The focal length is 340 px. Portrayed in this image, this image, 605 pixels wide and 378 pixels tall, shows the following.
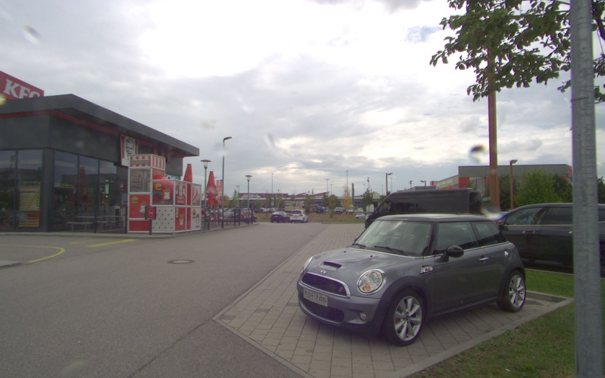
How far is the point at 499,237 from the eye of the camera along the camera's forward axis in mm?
5409

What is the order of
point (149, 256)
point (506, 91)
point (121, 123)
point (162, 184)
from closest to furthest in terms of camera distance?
point (506, 91) < point (149, 256) < point (162, 184) < point (121, 123)

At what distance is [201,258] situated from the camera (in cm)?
986

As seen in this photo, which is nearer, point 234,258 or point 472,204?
point 234,258

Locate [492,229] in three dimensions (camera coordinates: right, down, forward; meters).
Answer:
(2.93, 0.60, 5.40)

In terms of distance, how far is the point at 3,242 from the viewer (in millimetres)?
12485

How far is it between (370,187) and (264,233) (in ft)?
108

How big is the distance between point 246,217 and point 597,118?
86.7ft

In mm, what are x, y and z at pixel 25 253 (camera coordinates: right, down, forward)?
(-8160, 1843, 9834)

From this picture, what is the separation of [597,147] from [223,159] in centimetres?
2222

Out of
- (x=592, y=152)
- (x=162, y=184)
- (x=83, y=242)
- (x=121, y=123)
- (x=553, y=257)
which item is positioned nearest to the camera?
(x=592, y=152)

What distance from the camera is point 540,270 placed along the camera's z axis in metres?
9.06

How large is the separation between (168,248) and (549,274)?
11.1 metres

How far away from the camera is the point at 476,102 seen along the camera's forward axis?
381 centimetres

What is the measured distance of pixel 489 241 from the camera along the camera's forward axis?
5462 millimetres

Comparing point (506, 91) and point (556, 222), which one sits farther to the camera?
point (556, 222)

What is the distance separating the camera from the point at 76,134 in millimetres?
18607

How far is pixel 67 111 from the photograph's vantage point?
17661 millimetres

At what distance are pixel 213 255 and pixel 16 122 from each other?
48.2 ft

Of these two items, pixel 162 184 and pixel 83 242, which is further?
pixel 162 184

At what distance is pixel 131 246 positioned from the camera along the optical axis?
1220cm

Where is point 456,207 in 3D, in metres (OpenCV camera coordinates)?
(7.86, 0.92, 17.86)

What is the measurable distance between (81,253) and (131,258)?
6.73 ft
